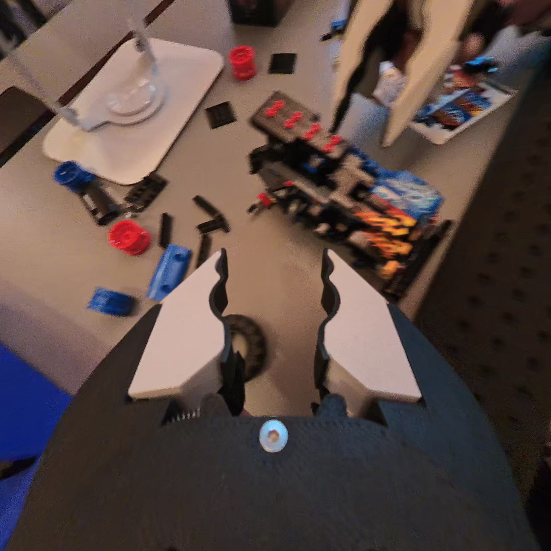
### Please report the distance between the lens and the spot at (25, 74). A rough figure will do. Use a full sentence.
The scene depth at the spot at (25, 74) is 22cm.

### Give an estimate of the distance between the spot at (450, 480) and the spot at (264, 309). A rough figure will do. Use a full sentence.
The 3D distance between the spot at (450, 480) and the spot at (264, 309) comes to 17cm.

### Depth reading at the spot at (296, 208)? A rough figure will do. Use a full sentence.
From the viewpoint of this photo, the spot at (296, 208) is 19cm away.

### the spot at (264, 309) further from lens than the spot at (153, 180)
No

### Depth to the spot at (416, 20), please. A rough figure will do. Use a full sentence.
The depth of the spot at (416, 20) is 18cm.

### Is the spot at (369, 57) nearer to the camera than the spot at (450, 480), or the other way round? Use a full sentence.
Measured from the camera, the closer of the spot at (450, 480) and the spot at (369, 57) is the spot at (450, 480).

